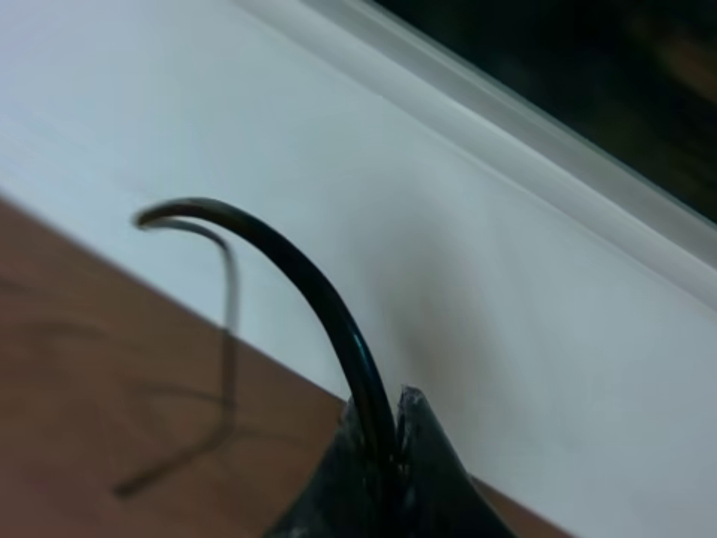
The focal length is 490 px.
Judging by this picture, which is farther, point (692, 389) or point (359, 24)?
point (692, 389)

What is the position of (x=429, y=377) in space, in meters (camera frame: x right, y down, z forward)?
(0.071, 0.108, 0.480)

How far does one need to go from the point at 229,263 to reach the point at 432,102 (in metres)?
0.268

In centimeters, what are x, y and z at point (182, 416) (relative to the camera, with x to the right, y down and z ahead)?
(-17.8, 15.0, 50.0)

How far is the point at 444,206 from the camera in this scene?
13.81 inches

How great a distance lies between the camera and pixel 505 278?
37.2cm

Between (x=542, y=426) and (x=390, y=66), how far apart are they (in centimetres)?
36.2

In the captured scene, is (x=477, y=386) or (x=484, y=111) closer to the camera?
(x=484, y=111)

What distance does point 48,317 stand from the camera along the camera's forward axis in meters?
0.509

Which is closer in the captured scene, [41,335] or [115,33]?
[115,33]

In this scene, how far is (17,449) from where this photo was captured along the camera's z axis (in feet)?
1.426

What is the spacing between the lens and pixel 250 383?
545 millimetres

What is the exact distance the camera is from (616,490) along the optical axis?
48.8 centimetres

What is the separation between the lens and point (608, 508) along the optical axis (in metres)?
0.511

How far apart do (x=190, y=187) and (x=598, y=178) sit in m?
0.328

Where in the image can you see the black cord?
(323, 299)

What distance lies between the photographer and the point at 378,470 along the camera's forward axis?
66 mm

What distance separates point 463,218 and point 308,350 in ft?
0.838
